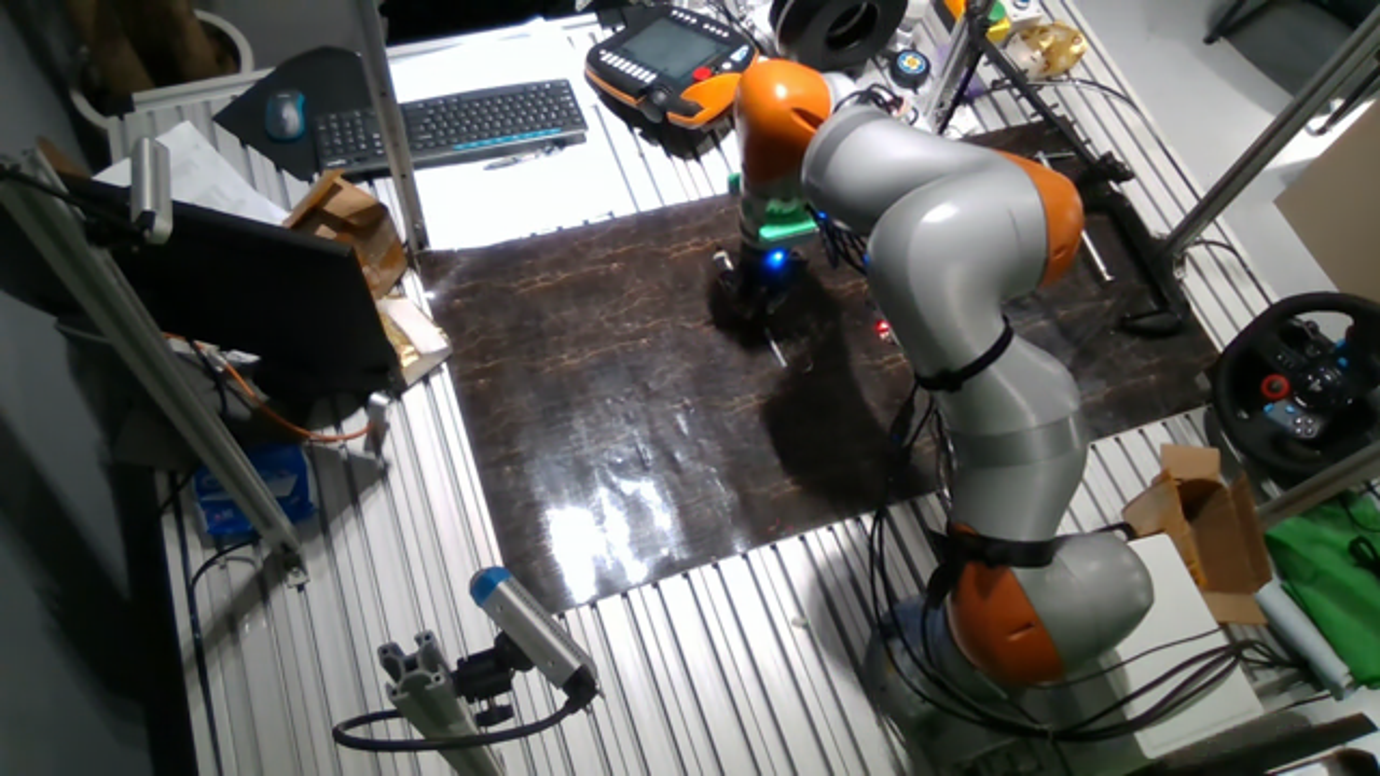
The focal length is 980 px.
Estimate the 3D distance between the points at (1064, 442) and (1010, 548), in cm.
11.5
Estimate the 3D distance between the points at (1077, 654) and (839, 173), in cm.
55.1
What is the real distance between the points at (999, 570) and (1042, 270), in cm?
29.4
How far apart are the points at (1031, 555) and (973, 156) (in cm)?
40.6
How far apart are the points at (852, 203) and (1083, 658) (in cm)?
52.2
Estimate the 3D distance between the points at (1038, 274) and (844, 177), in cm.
24.0
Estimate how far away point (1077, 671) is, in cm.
96.9
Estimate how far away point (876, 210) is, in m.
1.060
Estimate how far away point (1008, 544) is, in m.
0.955
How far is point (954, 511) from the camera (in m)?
1.007
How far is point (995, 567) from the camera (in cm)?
96.0
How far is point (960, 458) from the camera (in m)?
0.992
